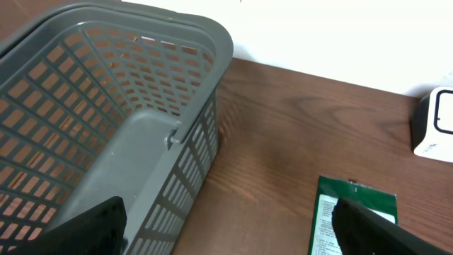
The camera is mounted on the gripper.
Is the green wipes pack near (376,200) in the direction the gripper goes when it moves right in the camera image?
yes
In a per-half count of items, which half's total, left or right, does the grey basket near (114,66) not add to?
right
